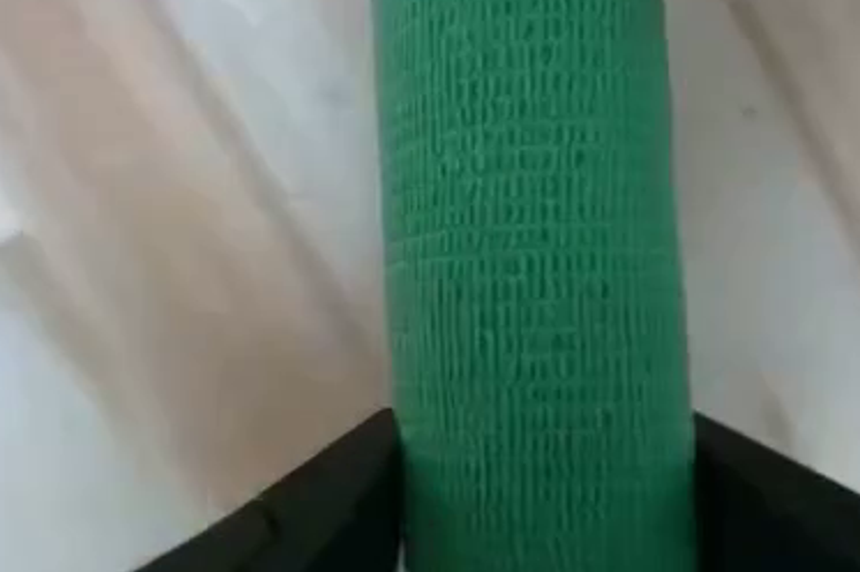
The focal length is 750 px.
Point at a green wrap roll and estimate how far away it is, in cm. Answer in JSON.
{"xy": [536, 305], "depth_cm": 8.2}
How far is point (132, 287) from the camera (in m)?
0.116
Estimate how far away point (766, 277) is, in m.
0.123
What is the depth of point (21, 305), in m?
0.115
